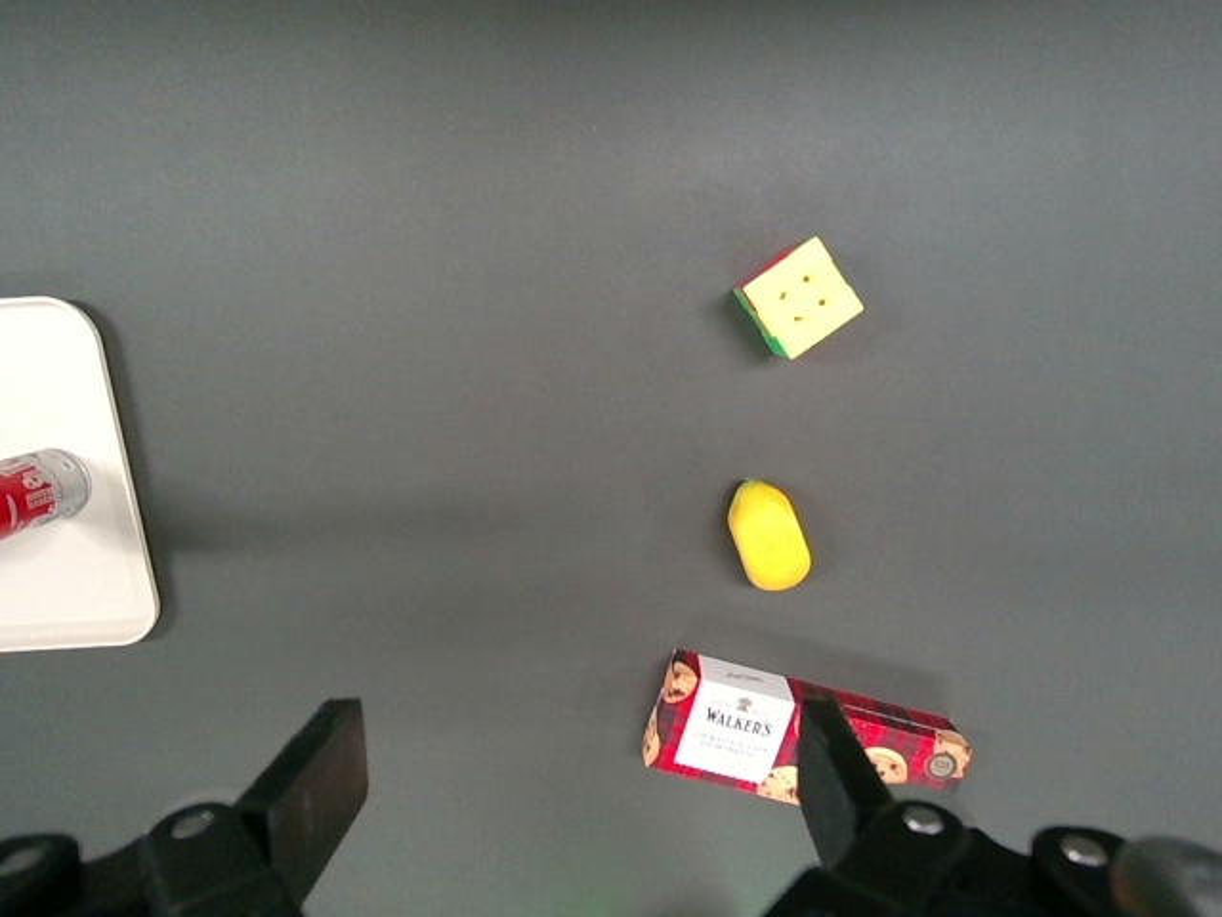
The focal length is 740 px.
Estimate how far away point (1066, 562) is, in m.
0.56
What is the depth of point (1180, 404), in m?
0.53
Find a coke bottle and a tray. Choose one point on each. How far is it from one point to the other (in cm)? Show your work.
Coke bottle: at (41, 495), depth ≈ 50.7 cm
Tray: at (75, 574), depth ≈ 56.5 cm
Difference across the image ≈ 6.7 cm
Depth difference = 56.5 - 50.7 = 5.8 cm
Straight-line distance = √(difference across the image² + depth difference²) = √(6.7² + 5.8²) = 8.9 cm
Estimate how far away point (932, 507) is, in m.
0.55
